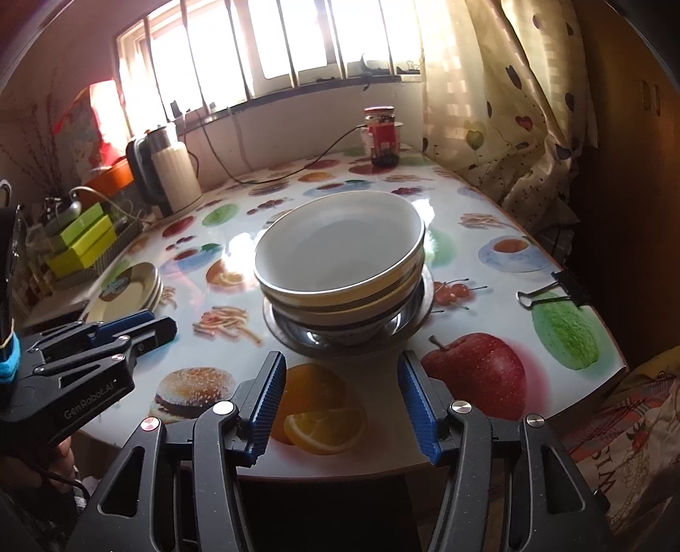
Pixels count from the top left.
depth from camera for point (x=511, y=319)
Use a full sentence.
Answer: Point (x=511, y=319) sits 186 mm from the camera.
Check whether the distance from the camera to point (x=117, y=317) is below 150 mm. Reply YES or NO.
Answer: NO
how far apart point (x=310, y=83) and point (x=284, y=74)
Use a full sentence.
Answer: Measured in 3D, the distance from point (x=310, y=83) to point (x=284, y=74) is 113 mm.
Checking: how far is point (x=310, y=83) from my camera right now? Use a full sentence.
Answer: From the viewpoint of this photo, point (x=310, y=83) is 573 mm away.
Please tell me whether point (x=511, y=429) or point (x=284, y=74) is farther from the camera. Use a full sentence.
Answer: Comparing how far point (x=511, y=429) and point (x=284, y=74) are from the camera, the farther is point (x=284, y=74).
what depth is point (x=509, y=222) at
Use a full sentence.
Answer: From where the picture was taken, point (x=509, y=222) is about 292 mm away.
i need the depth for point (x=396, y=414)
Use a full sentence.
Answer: The z-distance from the camera to point (x=396, y=414) is 153 mm.
